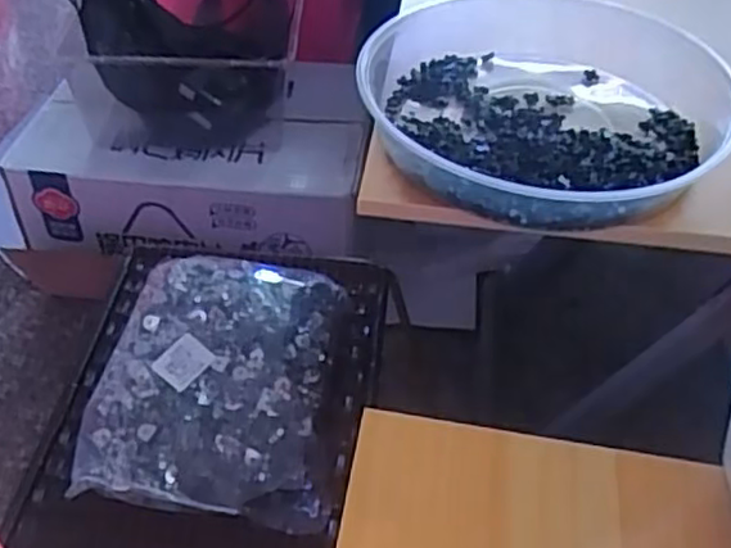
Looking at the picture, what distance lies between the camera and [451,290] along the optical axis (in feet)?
4.05

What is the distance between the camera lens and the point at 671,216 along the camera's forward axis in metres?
0.51

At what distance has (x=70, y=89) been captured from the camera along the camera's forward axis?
1144 millimetres

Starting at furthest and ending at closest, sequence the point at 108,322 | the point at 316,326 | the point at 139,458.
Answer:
1. the point at 108,322
2. the point at 316,326
3. the point at 139,458

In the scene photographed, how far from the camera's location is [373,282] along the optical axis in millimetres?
754

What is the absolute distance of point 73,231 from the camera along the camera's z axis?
1131 millimetres

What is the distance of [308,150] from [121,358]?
51.9 centimetres

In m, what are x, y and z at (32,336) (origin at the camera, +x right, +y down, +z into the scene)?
(-0.480, 0.091, 1.153)

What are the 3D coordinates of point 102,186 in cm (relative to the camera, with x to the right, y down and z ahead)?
(-34.9, -11.5, 105.7)

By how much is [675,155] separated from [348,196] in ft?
1.72

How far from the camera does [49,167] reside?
1.08 m

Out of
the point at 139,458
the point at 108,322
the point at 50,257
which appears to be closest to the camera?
the point at 139,458

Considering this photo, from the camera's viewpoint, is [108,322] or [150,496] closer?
[150,496]

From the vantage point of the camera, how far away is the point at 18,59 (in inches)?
77.23

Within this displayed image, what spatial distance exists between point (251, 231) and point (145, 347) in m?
0.44

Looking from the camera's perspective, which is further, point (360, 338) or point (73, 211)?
point (73, 211)

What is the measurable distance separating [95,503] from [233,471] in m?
0.10

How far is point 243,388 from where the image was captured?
604 mm

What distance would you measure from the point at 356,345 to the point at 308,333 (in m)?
0.07

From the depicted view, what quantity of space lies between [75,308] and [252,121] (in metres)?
0.38

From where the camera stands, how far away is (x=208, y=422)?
0.59m

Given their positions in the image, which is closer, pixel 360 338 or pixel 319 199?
pixel 360 338

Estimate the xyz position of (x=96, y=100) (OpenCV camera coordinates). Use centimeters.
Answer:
(-38.4, -24.8, 113.6)
